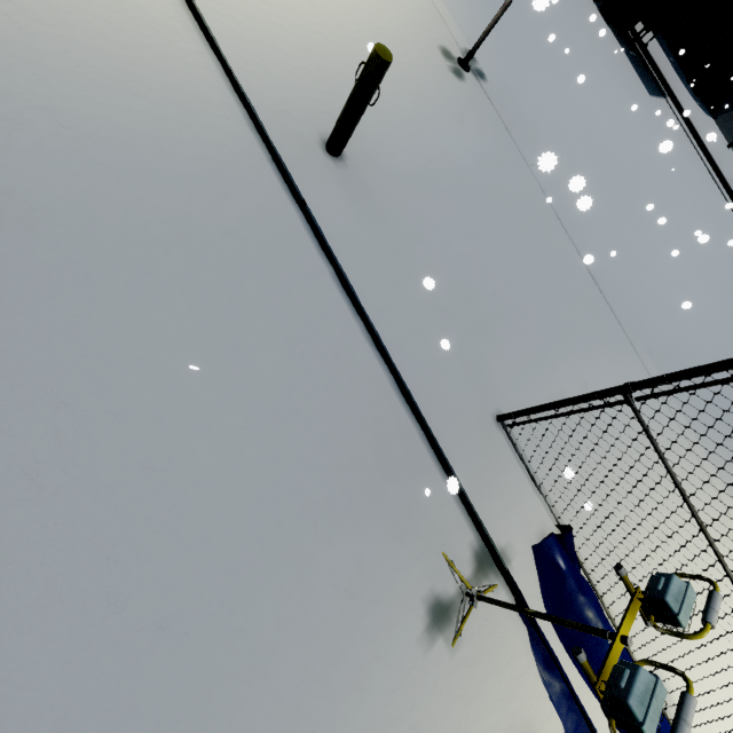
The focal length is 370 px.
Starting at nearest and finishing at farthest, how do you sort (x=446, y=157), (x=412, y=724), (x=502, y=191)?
(x=412, y=724)
(x=446, y=157)
(x=502, y=191)

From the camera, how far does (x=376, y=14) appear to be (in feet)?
18.9

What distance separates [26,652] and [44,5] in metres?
5.12

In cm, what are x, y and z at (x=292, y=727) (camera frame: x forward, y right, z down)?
(258, -52, 254)

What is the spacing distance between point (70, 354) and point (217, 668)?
2395mm

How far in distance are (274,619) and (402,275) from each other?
351cm

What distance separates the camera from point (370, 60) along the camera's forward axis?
3414 mm

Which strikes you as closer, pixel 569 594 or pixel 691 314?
pixel 569 594

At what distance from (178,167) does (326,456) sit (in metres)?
3.04

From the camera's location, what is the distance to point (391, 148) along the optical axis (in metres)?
4.89

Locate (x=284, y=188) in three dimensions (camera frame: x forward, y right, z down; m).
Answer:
(4.01, -0.90, -1.95)

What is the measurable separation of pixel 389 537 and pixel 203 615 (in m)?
1.59

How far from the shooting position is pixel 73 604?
7.36 feet

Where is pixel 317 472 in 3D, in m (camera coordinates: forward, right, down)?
(3.22, -0.43, 0.93)

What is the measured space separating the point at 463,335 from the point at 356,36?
15.4 ft

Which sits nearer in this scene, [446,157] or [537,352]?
[537,352]

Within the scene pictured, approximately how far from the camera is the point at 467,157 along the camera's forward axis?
5.80 meters

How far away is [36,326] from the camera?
2557 mm

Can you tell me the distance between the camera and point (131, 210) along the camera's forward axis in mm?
3119

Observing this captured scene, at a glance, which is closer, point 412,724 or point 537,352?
point 412,724

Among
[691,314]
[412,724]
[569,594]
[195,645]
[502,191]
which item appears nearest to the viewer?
[195,645]

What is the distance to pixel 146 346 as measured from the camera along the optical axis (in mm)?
2863

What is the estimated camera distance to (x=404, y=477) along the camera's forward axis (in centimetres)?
365
